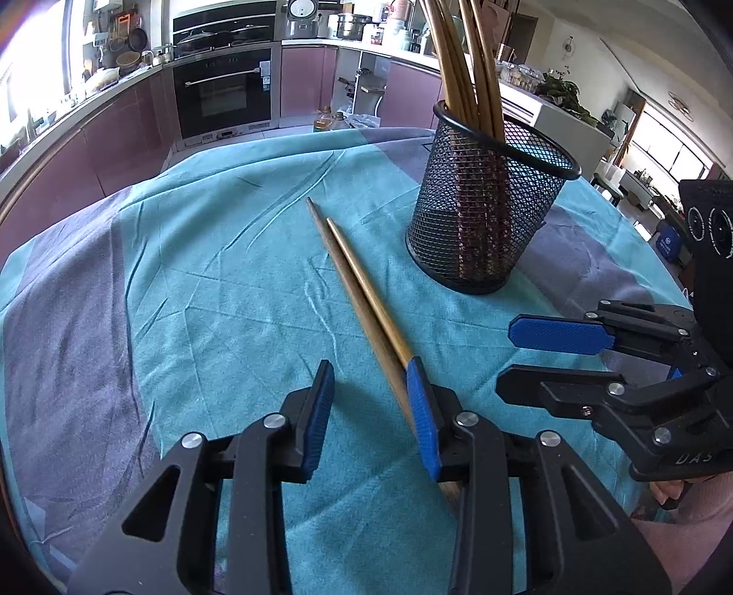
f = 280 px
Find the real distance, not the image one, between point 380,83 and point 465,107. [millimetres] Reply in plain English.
The actual distance between point 380,83 and point 465,107 is close to 1489 mm.
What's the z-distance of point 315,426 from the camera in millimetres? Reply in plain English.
The picture puts point 315,426 at a depth of 79 mm.
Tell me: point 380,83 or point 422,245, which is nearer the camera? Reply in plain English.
Comparing point 380,83 and point 422,245, the smaller distance from the camera belongs to point 422,245.
